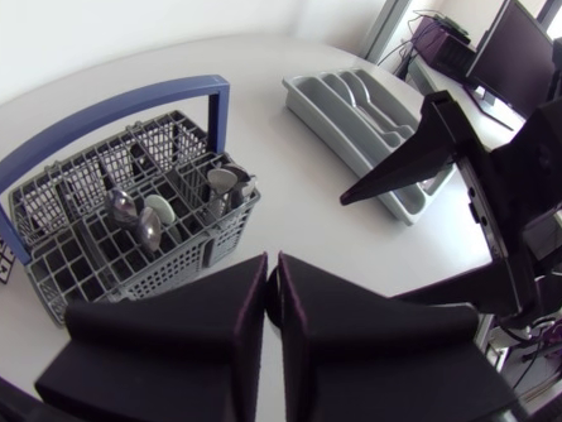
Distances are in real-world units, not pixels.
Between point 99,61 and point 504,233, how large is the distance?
2.379 feet

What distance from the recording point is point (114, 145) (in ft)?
0.834

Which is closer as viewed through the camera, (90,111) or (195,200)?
(90,111)

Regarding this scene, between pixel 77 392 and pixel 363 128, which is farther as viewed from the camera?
pixel 363 128

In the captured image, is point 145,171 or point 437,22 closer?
point 145,171

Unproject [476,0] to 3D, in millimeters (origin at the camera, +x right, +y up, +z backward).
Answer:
(1367, 1387, -1201)

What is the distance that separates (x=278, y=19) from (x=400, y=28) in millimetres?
780

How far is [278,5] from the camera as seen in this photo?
0.702 meters

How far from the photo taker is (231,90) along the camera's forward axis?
0.537 metres

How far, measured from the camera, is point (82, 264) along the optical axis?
0.183m

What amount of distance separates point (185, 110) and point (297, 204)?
0.855 feet

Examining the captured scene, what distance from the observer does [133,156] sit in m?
0.257

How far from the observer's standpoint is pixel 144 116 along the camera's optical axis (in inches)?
17.05

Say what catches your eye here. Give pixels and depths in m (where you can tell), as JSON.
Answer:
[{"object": "tray", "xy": [366, 114]}, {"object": "basket", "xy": [71, 253], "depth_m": 0.182}]

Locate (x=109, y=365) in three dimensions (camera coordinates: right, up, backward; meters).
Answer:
(-0.028, -0.026, -0.036)

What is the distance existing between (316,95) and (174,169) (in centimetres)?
41.0

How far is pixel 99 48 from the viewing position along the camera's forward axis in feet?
1.492

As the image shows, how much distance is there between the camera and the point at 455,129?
0.470ft
